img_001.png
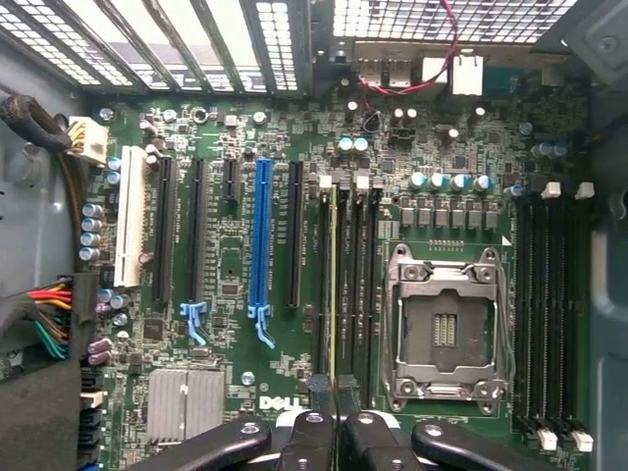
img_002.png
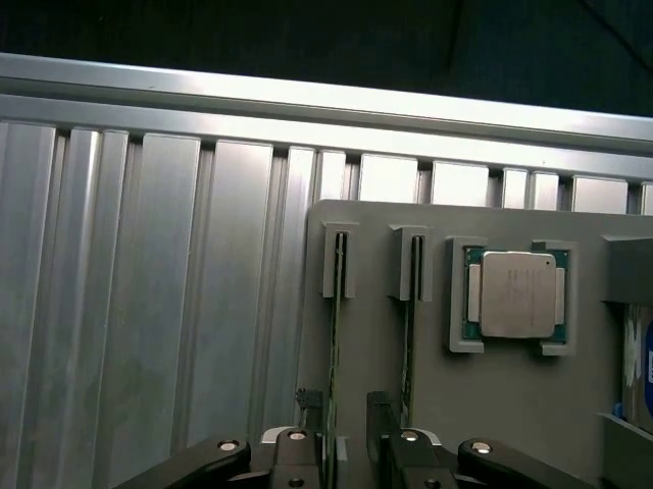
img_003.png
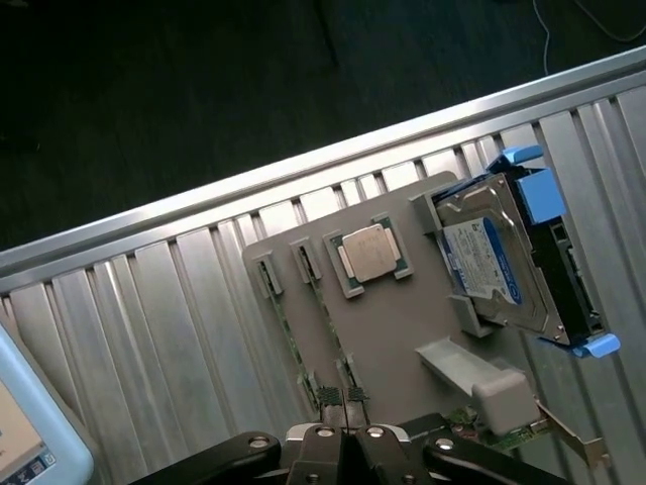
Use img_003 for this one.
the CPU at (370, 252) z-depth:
0.346 m.
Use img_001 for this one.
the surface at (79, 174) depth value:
0.240 m.
